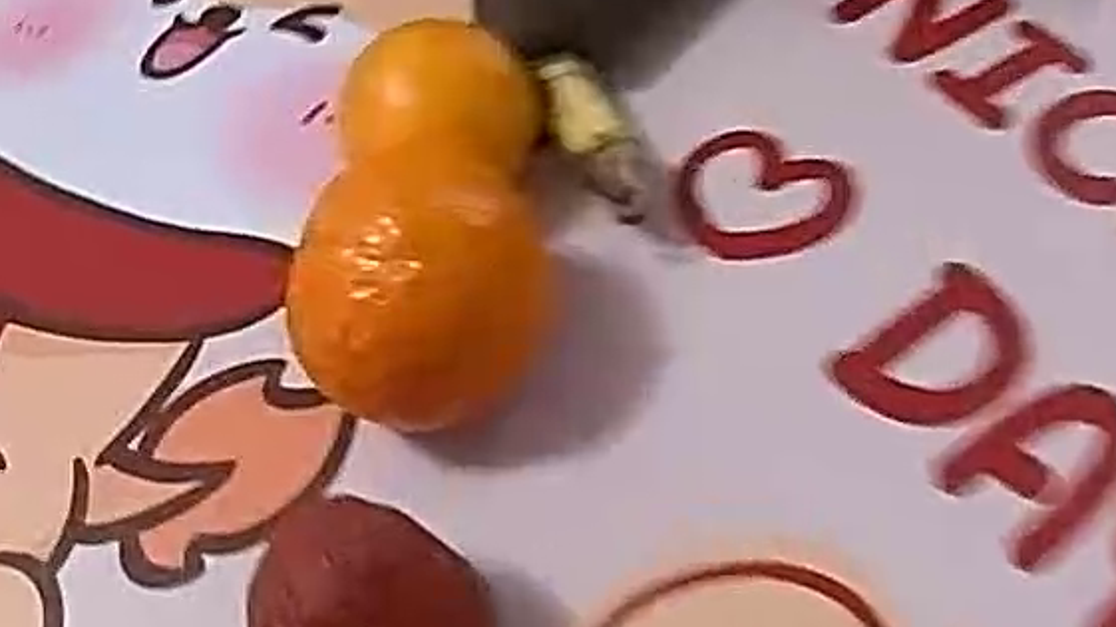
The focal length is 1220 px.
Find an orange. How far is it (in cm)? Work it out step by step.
Pixel: (424, 269)
Opposite edges: (377, 421), (466, 155)
Apparent size = sqrt((466 - 377)^2 + (421 - 155)^2) = 280 px
Real size: about 4.0 cm
Distance from the camera = focal length * real size / apparent size = 1220 * 4.0 / 280 = 17.4 cm
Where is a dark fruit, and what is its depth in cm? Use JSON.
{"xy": [369, 620], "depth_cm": 14.7}
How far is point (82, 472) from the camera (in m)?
0.193
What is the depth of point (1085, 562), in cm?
15.8
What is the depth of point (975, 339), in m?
0.178
